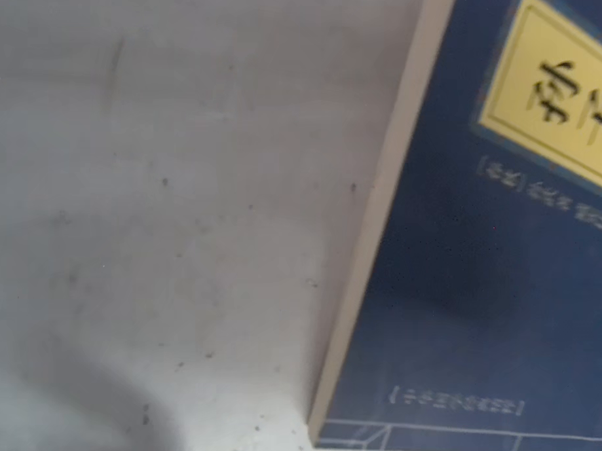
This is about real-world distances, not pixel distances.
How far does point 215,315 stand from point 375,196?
0.155 ft

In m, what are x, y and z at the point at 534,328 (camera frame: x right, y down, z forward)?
(0.069, 0.029, 0.118)

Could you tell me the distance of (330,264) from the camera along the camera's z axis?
0.12 metres

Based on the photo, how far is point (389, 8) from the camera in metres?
0.11

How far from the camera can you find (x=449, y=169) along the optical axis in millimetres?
104

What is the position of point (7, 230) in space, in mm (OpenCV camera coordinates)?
(-53, 2, 100)

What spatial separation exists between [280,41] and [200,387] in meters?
0.08

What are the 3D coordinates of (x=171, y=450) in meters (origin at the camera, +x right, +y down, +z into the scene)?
(-0.029, 0.050, 0.111)

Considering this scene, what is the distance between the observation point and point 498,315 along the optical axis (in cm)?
11.4

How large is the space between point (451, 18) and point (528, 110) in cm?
2.9

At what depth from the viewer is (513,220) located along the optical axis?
0.359 ft

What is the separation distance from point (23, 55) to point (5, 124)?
12mm

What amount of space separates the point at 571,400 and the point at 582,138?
81 millimetres

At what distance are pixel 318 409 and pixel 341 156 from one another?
0.06m

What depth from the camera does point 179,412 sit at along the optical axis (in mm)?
110

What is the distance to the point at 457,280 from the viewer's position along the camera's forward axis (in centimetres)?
10.9

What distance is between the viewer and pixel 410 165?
0.10 meters

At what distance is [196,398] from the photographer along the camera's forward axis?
111 mm
